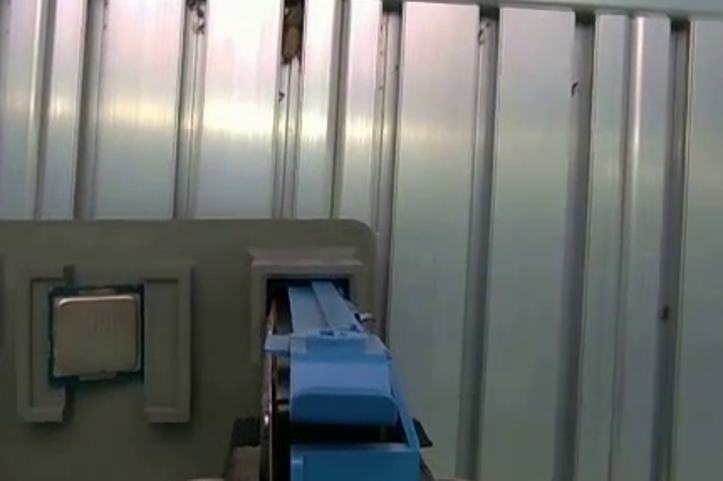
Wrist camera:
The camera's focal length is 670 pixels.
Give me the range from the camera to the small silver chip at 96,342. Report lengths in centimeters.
~25.0 cm.
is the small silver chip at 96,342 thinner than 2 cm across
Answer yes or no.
No.
